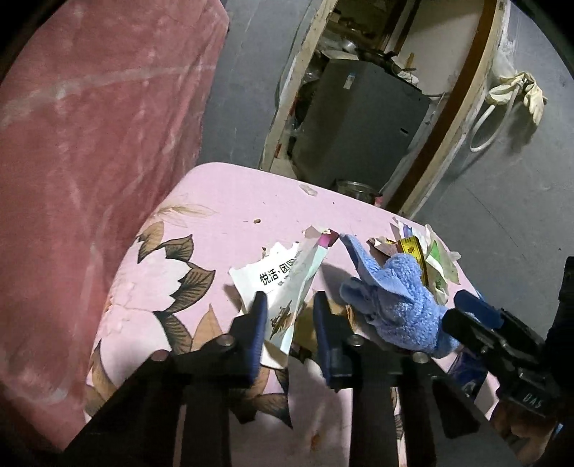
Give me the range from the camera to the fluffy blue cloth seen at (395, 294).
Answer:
12.7 centimetres
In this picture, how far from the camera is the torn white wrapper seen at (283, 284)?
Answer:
14.3 centimetres
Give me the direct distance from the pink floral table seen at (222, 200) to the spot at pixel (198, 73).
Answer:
25.9 centimetres
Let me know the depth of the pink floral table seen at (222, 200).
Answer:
20.9 centimetres
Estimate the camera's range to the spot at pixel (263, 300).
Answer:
10.6 centimetres
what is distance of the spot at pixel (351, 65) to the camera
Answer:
84.7 centimetres
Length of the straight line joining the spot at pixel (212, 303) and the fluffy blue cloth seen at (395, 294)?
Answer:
11.6 centimetres
